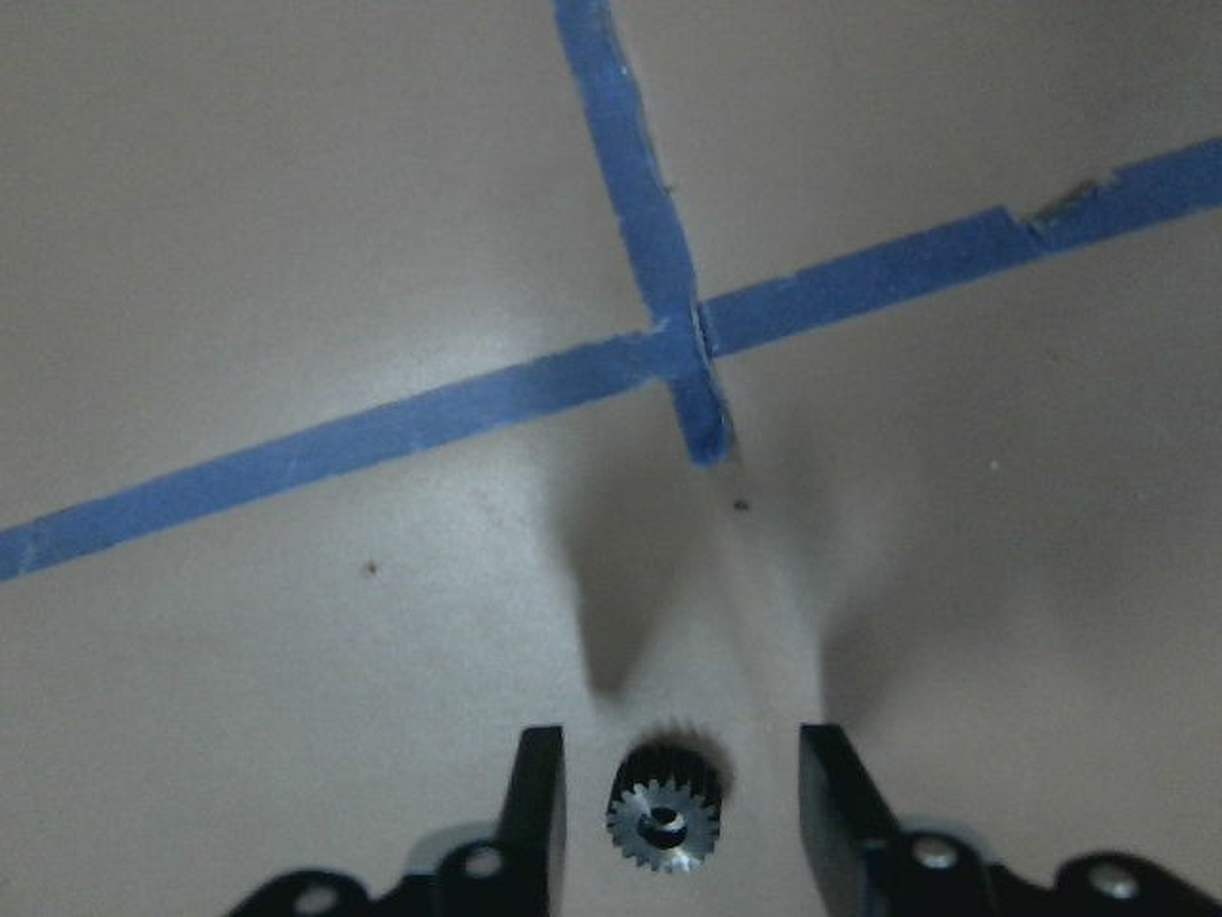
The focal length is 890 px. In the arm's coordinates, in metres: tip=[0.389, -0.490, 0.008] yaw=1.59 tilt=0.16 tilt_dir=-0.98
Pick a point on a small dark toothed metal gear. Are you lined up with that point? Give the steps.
Small dark toothed metal gear: pixel (663, 812)
Spot straight below the gripper: (684, 748)
Offset right in the image ≈ -0.004 m
Offset up in the image ≈ -0.012 m
Image right, in the arm's axes = (cos(yaw), sin(yaw)) = (cos(1.59), sin(1.59)) = (-0.019, 1.000)
Image up, in the arm's axes = (-sin(yaw), cos(yaw)) = (-1.000, -0.019)
Move = offset right × image right + offset up × image up = -0.004 × (-0.019, 1.000) + (-0.012) × (-1.000, -0.019) = (0.012, -0.004) m
Goal = tip + move = (0.389, -0.490) + (0.012, -0.004) = (0.401, -0.494) m
Distance to move = √(0.012² + (-0.004)²) = 0.013 m
Lined up (within 0.02 m)? 0.013 < 0.02, so yes
